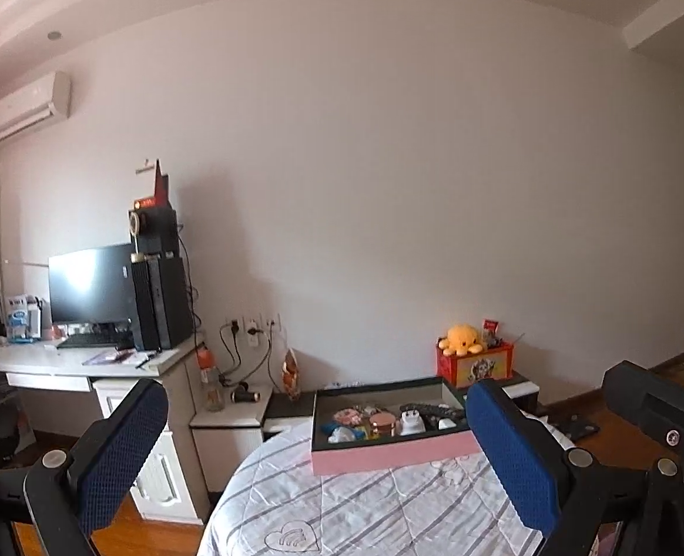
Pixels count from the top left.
depth reading for pixel (441,136):
1.64 meters
depth reading for the round table @ (382,546):
0.33 meters
depth reading for pixel (282,351):
1.63 meters
depth reading for pixel (456,73):
1.63 meters
